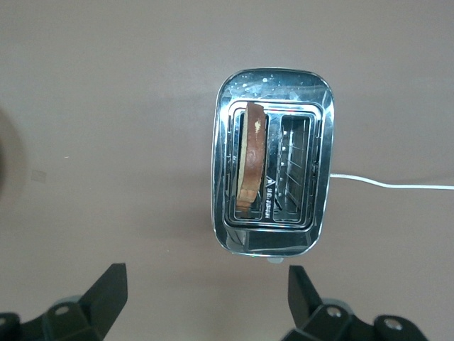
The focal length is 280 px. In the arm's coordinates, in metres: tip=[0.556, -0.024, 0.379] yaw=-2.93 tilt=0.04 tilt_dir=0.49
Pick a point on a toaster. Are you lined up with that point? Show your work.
Toaster: pixel (223, 177)
Spot straight below the gripper: (225, 197)
Offset right in the picture ≈ -0.002 m
Offset up in the picture ≈ 0.026 m
Picture right, in the arm's axes = (cos(yaw), sin(yaw)) = (cos(-2.93), sin(-2.93)) = (-0.978, -0.210)
Picture up, in the arm's axes = (-sin(yaw), cos(yaw)) = (0.210, -0.978)
Move = offset right × picture right + offset up × picture up = -0.002 × (-0.978, -0.210) + 0.026 × (0.210, -0.978) = (0.007, -0.025) m
Target = tip + move = (0.556, -0.024) + (0.007, -0.025) = (0.563, -0.049) m
Length of the move = √(0.007² + (-0.025)²) = 0.026 m
Lined up (within 0.02 m)? 0.026 ≥ 0.02, so no
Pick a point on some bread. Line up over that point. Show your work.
Bread: pixel (249, 156)
Spot straight below the gripper: (225, 197)
Offset right in the picture ≈ 0.029 m
Offset up in the picture ≈ 0.058 m
Picture right, in the arm's axes = (cos(yaw), sin(yaw)) = (cos(-2.93), sin(-2.93)) = (-0.978, -0.210)
Picture up, in the arm's axes = (-sin(yaw), cos(yaw)) = (0.210, -0.978)
Move = offset right × picture right + offset up × picture up = 0.029 × (-0.978, -0.210) + 0.058 × (0.210, -0.978) = (-0.016, -0.063) m
Target = tip + move = (0.556, -0.024) + (-0.016, -0.063) = (0.540, -0.087) m
Length of the move = √((-0.016)² + (-0.063)²) = 0.065 m
Lined up before moving (within 0.02 m)? 0.065 ≥ 0.02, so no
